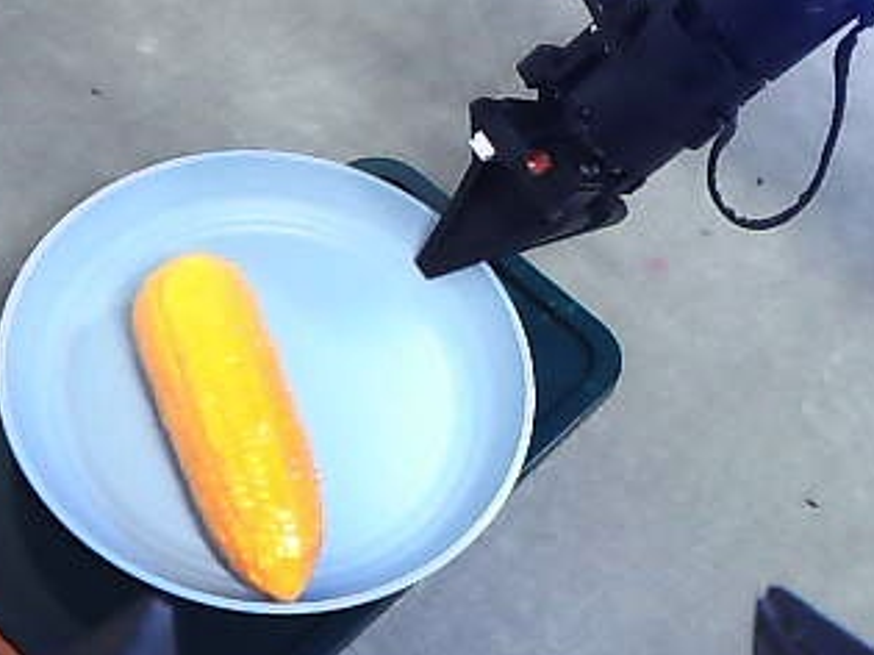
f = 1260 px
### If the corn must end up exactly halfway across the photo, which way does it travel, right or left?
right

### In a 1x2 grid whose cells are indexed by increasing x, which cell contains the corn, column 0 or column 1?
column 0

